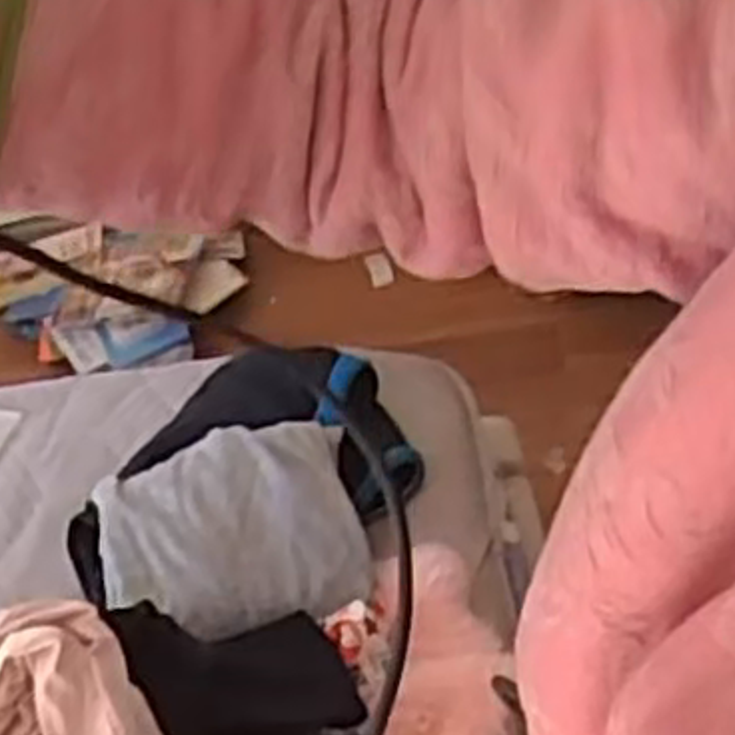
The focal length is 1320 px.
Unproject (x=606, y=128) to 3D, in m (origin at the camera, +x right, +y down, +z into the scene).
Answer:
(0.062, -0.062, 0.337)

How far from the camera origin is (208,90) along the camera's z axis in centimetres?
36.4

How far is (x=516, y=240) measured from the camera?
0.38 metres

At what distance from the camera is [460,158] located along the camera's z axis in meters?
0.38

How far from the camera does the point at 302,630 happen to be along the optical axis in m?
1.07

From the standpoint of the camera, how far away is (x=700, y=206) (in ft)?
1.10

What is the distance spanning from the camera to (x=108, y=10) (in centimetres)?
33.3

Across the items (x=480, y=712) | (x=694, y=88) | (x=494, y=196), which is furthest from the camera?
(x=480, y=712)

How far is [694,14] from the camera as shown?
12.21 inches

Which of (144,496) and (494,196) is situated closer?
(494,196)

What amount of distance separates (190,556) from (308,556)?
95 mm

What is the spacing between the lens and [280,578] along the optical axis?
1.08 meters

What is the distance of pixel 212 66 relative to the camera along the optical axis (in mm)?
361

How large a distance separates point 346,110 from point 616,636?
0.543 feet

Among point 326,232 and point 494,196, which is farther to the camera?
point 326,232

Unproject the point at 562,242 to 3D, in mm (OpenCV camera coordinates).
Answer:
(56, -36, 378)

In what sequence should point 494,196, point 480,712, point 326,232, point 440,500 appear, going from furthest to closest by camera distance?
1. point 440,500
2. point 480,712
3. point 326,232
4. point 494,196

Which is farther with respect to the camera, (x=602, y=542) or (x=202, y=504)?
(x=202, y=504)

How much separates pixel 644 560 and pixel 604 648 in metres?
0.03

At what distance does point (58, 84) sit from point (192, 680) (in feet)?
2.22

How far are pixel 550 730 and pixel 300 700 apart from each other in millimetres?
656

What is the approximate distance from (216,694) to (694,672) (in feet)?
2.37

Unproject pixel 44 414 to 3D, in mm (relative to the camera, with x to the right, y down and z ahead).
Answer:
(-323, 46, 1353)
